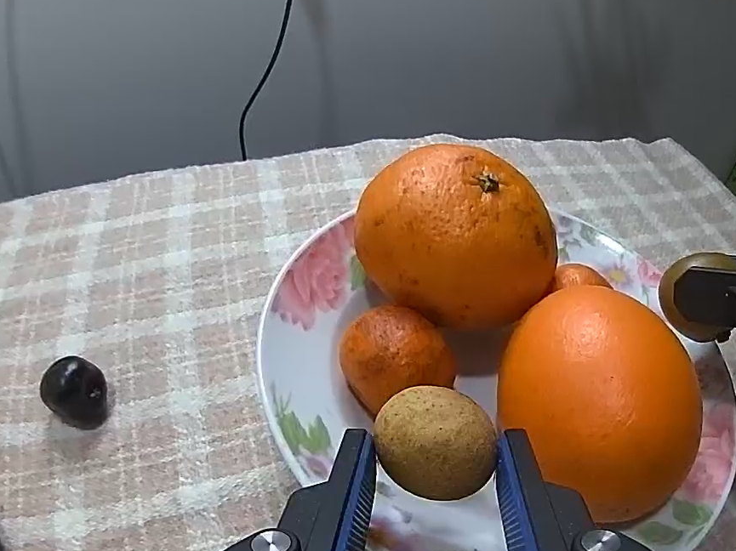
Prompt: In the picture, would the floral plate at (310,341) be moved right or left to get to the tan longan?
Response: right

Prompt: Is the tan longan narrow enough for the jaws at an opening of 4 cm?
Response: yes

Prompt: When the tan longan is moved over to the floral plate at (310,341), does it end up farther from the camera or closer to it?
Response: farther

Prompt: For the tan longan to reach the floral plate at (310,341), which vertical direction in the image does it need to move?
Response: up

